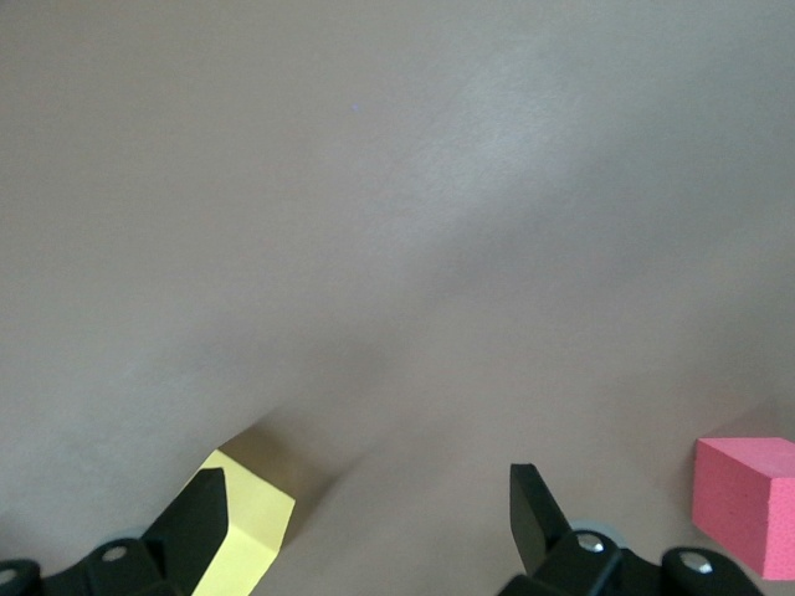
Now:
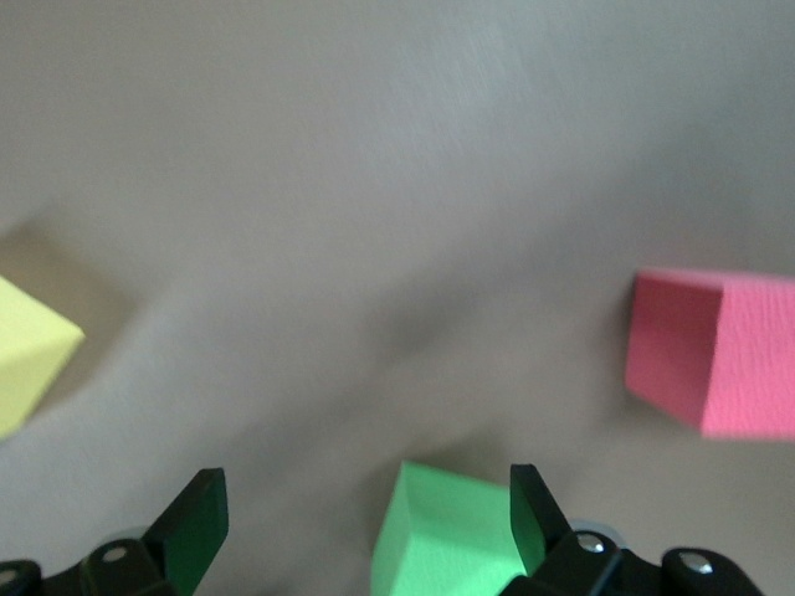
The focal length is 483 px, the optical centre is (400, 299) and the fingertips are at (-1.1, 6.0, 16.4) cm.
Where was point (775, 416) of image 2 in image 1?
out of view
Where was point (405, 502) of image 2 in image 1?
out of view
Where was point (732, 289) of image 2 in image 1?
[779, 480]
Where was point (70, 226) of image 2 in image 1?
[287, 425]
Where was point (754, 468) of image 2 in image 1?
out of view
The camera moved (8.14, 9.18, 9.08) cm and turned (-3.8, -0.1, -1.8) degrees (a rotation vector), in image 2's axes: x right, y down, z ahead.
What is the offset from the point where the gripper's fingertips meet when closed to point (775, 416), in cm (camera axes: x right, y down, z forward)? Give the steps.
In image 1: out of view, so can't triangulate
Estimated depth ~ 18.7 cm
Right of the camera ~ 14.7 cm
Down from the camera ~ 4.6 cm
Offset = (right, down, depth) - fingertips = (14.7, 4.6, 18.7) - (-1.1, 6.0, 16.4) = (15.8, -1.4, 2.3) cm
If I closed now, would that point be between the fingertips? no
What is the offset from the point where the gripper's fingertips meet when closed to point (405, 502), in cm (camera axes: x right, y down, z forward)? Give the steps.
In image 1: out of view, so can't triangulate
Estimated depth ~ 21.8 cm
Right of the camera = (x - centre x) * depth / focal length = (405 - 400) * 21.8 / 483 = 0.2 cm
Down from the camera = (y - centre y) * depth / focal length = (502 - 299) * 21.8 / 483 = 9.2 cm
Offset = (right, down, depth) - fingertips = (0.2, 9.2, 21.8) - (-1.1, 6.0, 16.4) = (1.3, 3.2, 5.4) cm
If I closed now, would that point be between the fingertips? no
